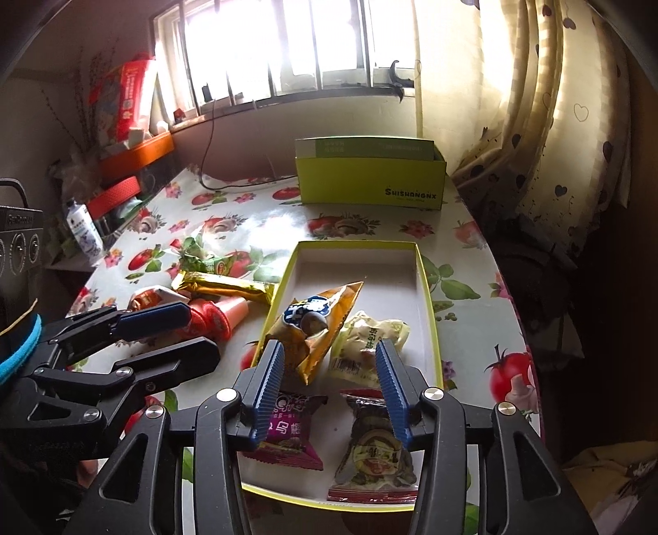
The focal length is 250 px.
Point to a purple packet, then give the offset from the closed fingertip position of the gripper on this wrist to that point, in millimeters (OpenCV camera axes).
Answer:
(287, 435), offset (-30, 72, 22)

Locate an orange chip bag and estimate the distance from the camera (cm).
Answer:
(317, 324), 17.9 cm

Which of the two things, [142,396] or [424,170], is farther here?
[424,170]

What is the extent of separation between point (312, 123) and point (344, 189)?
0.341m

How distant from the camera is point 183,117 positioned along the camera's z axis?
2.223 ft

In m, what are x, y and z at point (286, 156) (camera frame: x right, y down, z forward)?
(-0.129, -0.380, 0.705)

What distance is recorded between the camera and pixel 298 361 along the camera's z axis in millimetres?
173

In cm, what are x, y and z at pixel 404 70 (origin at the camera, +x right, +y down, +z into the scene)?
(21.6, -59.7, 51.4)

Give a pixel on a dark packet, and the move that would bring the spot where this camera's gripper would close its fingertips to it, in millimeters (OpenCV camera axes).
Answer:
[374, 452], offset (33, 89, 21)

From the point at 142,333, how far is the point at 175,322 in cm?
2.6

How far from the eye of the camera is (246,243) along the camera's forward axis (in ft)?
1.320

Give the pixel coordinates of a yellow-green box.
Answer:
(370, 181)

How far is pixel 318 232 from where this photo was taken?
15.82 inches

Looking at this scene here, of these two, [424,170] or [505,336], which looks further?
[424,170]

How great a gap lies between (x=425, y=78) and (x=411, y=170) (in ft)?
0.865

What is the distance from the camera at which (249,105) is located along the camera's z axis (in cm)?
60.6

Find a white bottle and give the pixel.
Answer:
[84,236]

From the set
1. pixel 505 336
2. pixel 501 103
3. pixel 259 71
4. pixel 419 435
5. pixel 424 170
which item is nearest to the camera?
pixel 419 435

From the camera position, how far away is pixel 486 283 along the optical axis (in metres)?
0.279

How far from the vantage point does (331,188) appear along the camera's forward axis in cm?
45.4

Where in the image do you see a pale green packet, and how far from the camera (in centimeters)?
(366,345), 21.4 centimeters

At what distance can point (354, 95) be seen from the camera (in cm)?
55.7

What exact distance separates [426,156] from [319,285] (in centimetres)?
28.3
